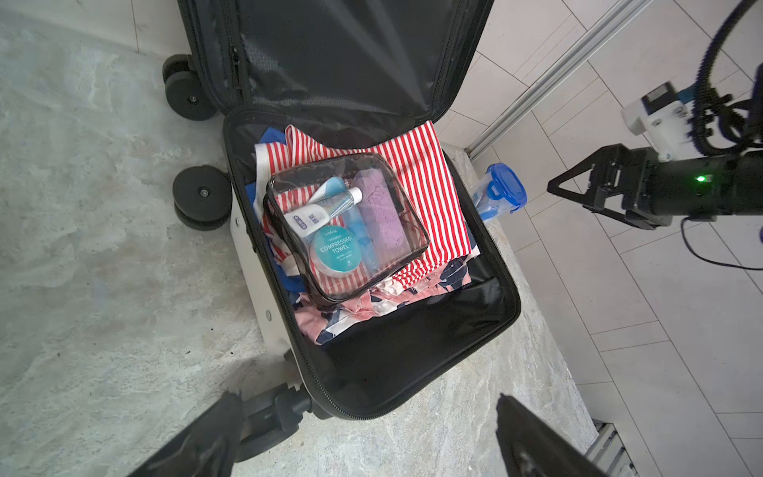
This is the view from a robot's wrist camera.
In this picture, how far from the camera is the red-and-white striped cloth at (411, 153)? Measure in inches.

Maybe 16.0 in.

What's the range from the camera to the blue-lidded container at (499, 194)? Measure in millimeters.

Its depth is about 459 mm.

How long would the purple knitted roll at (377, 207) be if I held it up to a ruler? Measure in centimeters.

I'd put the purple knitted roll at (377, 207) at 12.2 cm.

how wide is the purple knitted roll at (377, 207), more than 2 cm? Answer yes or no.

Yes

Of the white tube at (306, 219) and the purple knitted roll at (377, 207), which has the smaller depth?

That would be the white tube.

